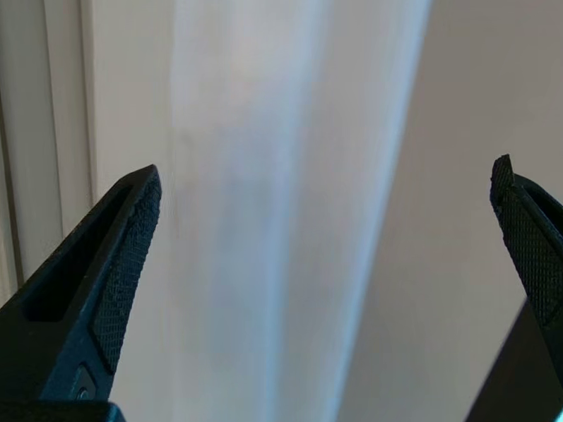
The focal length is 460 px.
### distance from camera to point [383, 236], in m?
It's 0.37 m away.

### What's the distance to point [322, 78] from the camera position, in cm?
I'd estimate 31 cm.

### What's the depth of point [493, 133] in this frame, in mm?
300 mm from the camera.

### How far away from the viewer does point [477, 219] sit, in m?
Its depth is about 0.33 m.

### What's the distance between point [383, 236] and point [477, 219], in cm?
roughly 7 cm

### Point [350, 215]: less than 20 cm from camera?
no

